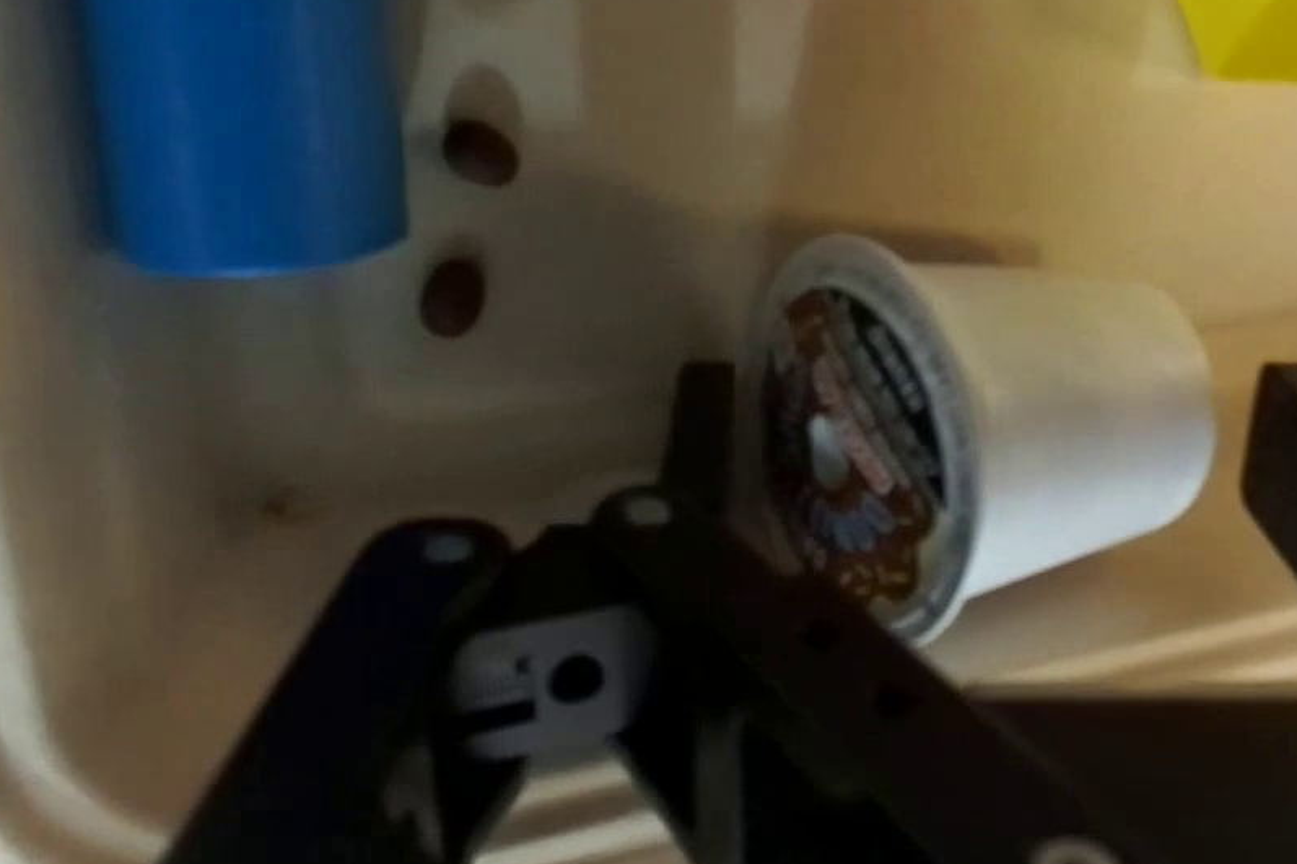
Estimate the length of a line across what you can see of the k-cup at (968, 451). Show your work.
Real size: about 4.2 cm
Edge pixels: (936, 635), (1000, 268)
Apparent size = sqrt((1000 - 936)^2 + (635 - 268)^2) = 373 px
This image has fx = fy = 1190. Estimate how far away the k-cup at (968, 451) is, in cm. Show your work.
Distance = focal length * real size / apparent size = 1190 * 4.2 / 373 = 13.4 cm
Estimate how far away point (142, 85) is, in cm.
11.6
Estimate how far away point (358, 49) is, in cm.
12.4
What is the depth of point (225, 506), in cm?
14.7
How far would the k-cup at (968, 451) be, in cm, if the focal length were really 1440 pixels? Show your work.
Distance = focal length * real size / apparent size = 1440 * 4.2 / 373 = 16.2 cm
